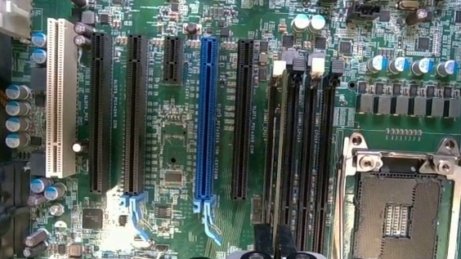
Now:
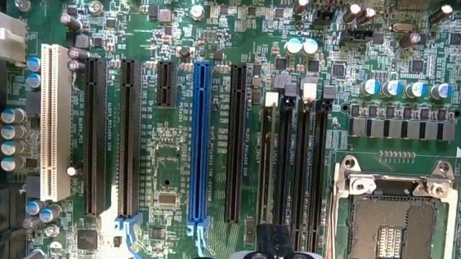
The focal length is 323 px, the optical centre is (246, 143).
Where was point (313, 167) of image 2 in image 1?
[320, 144]
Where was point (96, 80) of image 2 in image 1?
[103, 55]
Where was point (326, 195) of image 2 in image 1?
[333, 173]
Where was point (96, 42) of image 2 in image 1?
[102, 18]
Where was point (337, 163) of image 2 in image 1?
[345, 141]
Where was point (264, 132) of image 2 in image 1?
[272, 108]
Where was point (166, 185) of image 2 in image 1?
[172, 163]
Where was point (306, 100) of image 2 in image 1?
[314, 76]
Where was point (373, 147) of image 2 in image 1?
[379, 124]
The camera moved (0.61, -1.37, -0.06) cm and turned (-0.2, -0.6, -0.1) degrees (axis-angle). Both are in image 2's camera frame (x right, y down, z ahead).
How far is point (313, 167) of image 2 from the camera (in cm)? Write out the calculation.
Same point in image 1: (320, 144)
Lens distortion: small
With the camera's turn undone = (320, 144) rotated by (0.2, 0.6, 0.1) degrees = (324, 143)
Disparity in y = 143 − 167 = -24 px
Pixels from centre = 143 − 143 = 0 px
Depth = (focal length × move down − pixels from centre × move ahead) ÷ disparity = (323 × (-1.37) − 0 × (-0.06)) ÷ (-24) = (-442.51 − 0) ÷ (-24) = -442.51 ÷ (-24) = 18.4 cm
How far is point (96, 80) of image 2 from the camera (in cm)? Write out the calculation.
Same point in image 1: (103, 55)
Lens distortion: small
With the camera's turn undone = (103, 55) rotated by (0.2, 0.6, 0.1) degrees = (107, 54)
Disparity in y = 54 − 80 = -26 px
Pixels from centre = 54 − 143 = -89 px
Depth = (focal length × move down − pixels from centre × move ahead) ÷ disparity = (323 × (-1.37) − (-89) × (-0.06)) ÷ (-26) = (-442.51 − 5.34) ÷ (-26) = -447.85 ÷ (-26) = 17.2 cm
